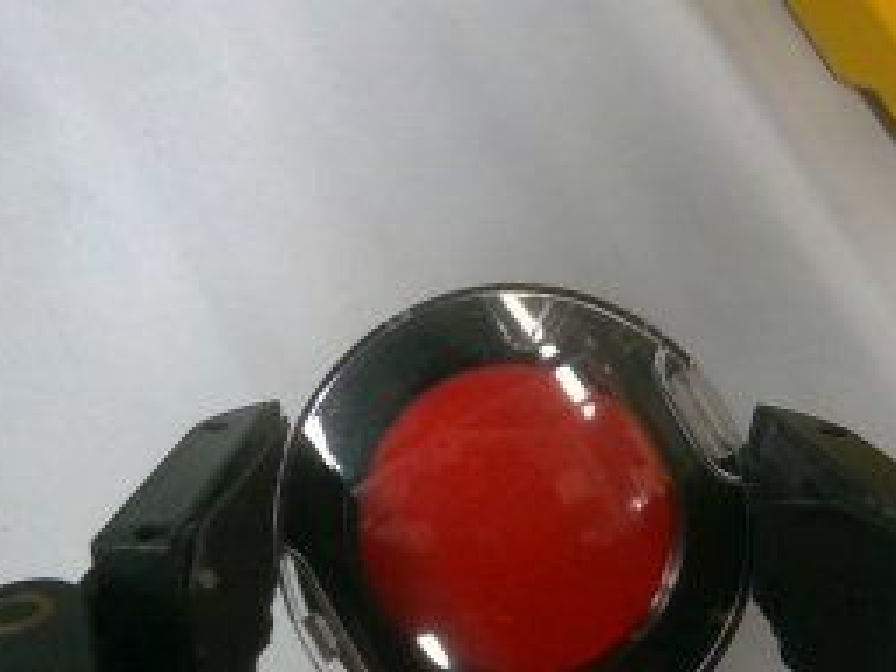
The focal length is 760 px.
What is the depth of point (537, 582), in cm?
8.1
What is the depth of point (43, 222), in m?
0.195
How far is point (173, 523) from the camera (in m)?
0.068
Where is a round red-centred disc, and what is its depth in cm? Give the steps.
Location: (512, 495)
Endpoints: (358, 521), (670, 521)
Apparent size = 670 − 358 = 312 px
Physical size ≈ 3.3 cm
Depth = focal length × physical size ÷ apparent size = 760 × 3.3 ÷ 312 = 8.0 cm
